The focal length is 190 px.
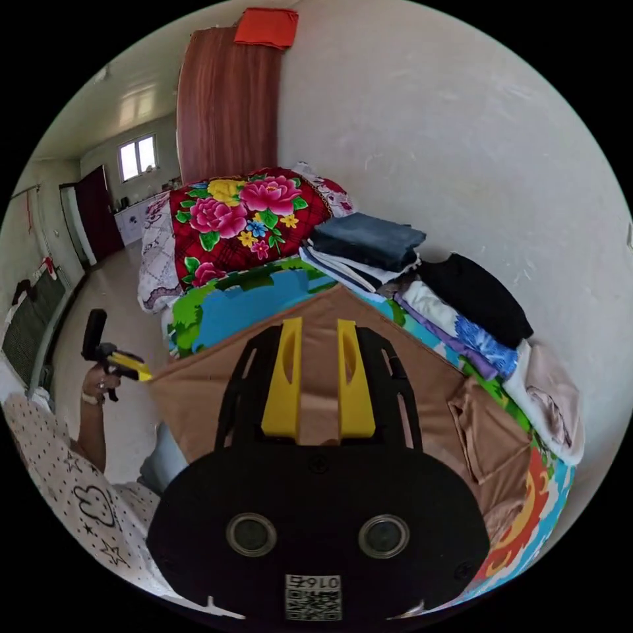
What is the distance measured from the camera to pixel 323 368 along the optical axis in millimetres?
426

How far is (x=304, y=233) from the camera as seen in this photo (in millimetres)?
760

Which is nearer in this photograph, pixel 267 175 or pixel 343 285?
pixel 343 285

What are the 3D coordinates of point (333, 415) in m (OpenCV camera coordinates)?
(0.029, 0.186, 0.348)

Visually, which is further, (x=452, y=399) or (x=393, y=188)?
(x=393, y=188)

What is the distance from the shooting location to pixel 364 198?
33.68 inches

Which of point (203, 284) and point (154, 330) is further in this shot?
point (203, 284)

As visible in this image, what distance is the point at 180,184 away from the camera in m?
0.825

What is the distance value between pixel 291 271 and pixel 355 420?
2.292 ft

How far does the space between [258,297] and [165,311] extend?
1.182 ft

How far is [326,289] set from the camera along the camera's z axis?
0.645 metres

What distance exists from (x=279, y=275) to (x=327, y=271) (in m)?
0.186

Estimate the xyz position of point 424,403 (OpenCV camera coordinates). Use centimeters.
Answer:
(24.1, 18.5, 36.3)

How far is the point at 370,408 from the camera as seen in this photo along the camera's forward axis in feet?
0.217

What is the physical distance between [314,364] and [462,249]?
2.478 feet

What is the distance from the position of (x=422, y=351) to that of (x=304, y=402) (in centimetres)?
34.7

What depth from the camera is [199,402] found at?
0.343 metres

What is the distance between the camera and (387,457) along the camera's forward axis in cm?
4.6

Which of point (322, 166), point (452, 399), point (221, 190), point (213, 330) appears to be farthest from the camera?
point (322, 166)

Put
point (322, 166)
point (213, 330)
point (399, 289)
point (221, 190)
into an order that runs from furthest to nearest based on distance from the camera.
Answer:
point (322, 166) → point (221, 190) → point (399, 289) → point (213, 330)

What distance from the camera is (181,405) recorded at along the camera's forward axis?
332 millimetres

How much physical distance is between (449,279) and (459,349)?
213 millimetres

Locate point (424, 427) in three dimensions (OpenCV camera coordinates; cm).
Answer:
(22.5, 22.4, 32.3)
